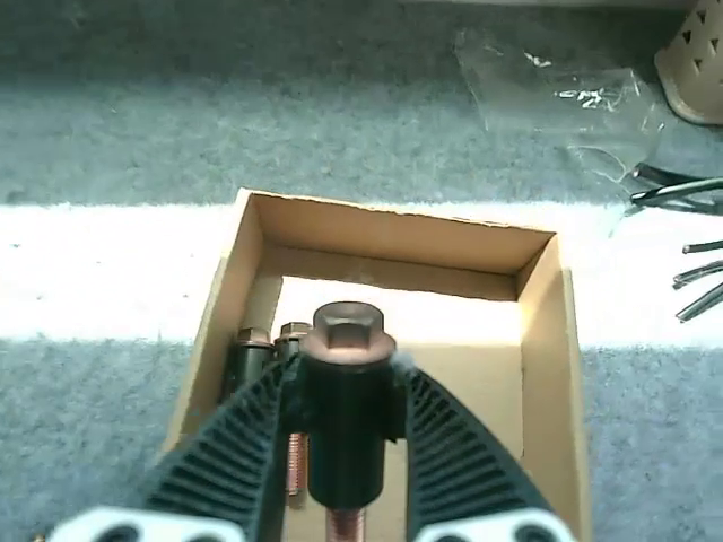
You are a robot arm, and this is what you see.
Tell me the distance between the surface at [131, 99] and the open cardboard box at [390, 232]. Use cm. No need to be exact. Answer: 19 centimetres.
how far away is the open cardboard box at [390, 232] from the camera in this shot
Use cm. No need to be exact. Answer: 25 centimetres.
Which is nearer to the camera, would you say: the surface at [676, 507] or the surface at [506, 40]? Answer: The surface at [676, 507].
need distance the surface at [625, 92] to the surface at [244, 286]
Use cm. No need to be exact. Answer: 28 centimetres.
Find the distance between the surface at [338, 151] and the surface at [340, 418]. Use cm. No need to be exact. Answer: 22 centimetres.
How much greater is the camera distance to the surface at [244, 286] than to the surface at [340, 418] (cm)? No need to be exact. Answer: 13 centimetres.
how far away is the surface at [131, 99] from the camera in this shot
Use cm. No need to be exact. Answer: 31 centimetres.
